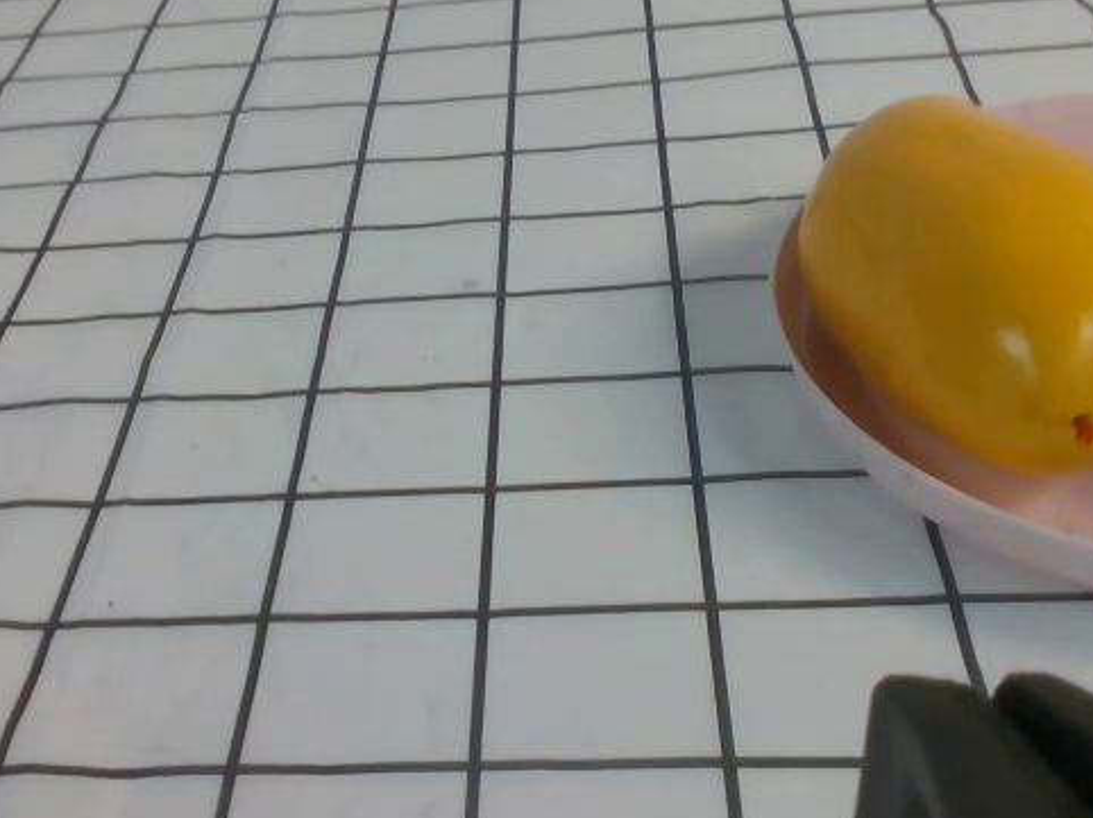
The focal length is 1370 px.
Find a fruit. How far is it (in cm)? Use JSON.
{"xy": [989, 273], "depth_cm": 27.3}
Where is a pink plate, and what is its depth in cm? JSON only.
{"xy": [1085, 549], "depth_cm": 25.8}
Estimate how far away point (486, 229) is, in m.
0.41
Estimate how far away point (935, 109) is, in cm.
31.3
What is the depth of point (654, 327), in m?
0.36
